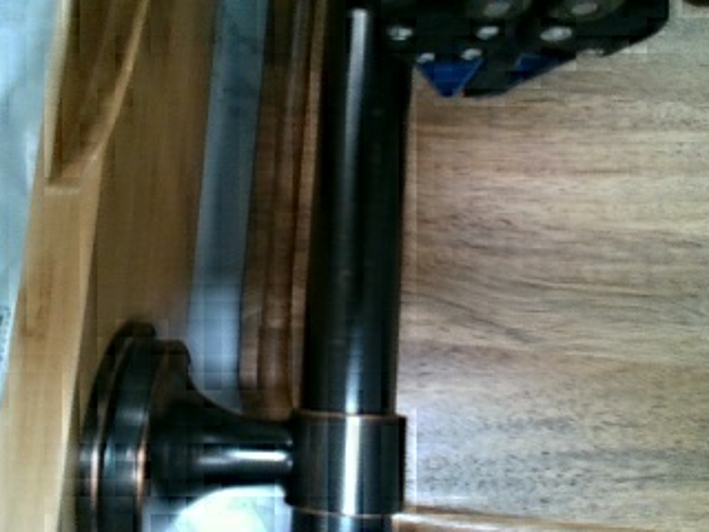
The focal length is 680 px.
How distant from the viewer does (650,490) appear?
209mm

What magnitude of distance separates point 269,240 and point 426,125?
0.06 m

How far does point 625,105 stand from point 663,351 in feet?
0.26

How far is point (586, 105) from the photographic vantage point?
0.23 meters

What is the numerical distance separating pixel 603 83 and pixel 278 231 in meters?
0.12

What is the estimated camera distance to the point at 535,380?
0.697 feet

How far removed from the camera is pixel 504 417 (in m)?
0.21

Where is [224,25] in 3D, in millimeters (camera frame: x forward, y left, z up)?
(227, 43, 80)

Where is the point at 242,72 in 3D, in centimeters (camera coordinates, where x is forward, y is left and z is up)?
(22.5, 3.7, 6.4)

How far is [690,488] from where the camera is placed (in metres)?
0.21

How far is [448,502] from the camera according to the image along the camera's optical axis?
20.6 centimetres

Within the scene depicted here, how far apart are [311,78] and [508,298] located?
0.10m

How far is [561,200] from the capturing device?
0.22 meters

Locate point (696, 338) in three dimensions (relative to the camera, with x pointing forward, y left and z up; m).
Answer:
(0.216, -0.106, -0.022)

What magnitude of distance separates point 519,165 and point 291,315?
0.289 feet

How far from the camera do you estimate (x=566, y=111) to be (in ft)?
0.74

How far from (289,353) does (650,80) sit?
0.15m

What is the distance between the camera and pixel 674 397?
213 millimetres
